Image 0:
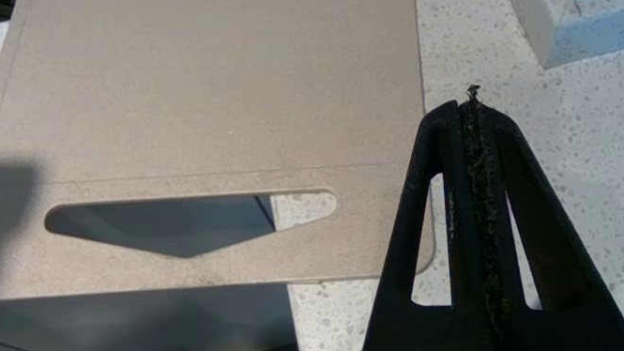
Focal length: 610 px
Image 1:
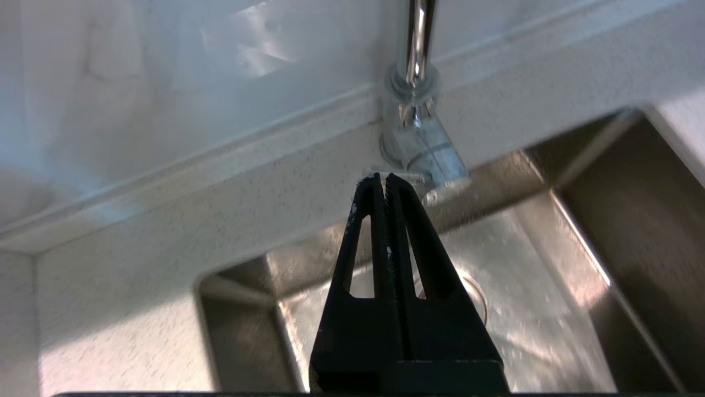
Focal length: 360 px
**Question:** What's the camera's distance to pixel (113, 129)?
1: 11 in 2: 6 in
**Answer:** 1

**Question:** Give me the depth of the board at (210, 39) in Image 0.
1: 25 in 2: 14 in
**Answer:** 2

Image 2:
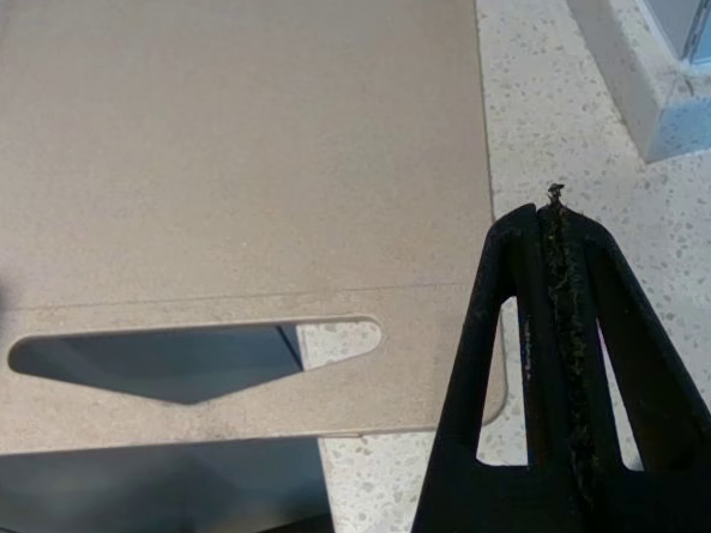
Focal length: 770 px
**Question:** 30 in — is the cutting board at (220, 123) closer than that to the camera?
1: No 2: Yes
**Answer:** 2

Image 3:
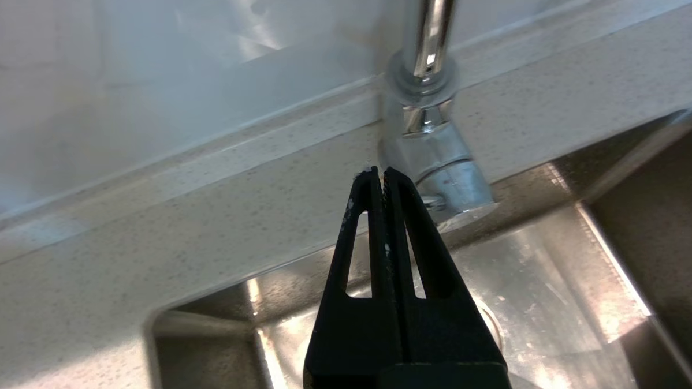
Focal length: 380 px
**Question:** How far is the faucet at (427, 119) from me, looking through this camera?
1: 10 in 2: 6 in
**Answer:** 1

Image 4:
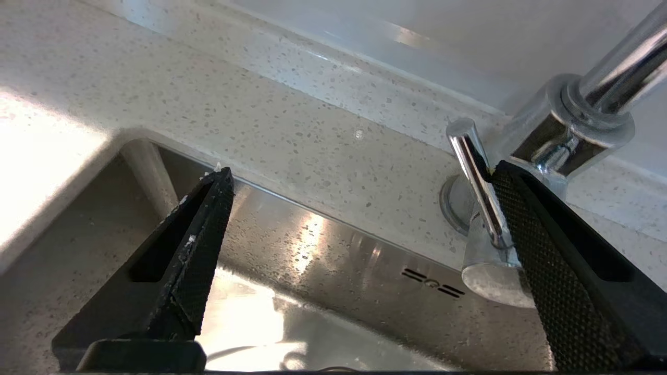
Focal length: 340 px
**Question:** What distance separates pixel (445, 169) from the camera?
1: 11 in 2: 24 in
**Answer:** 1

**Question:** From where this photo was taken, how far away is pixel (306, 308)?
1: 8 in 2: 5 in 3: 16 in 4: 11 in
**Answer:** 3

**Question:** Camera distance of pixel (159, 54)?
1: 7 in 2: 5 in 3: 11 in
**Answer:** 3

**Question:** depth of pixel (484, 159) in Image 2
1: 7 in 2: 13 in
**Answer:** 2

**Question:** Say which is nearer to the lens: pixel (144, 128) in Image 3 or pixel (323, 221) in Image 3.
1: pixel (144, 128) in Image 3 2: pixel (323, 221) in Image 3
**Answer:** 1

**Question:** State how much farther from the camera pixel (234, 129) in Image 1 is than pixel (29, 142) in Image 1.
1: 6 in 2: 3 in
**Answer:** 2

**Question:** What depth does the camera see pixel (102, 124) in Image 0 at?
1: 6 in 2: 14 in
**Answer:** 2

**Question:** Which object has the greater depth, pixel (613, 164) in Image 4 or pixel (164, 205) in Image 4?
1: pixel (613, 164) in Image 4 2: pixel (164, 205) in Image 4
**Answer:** 2

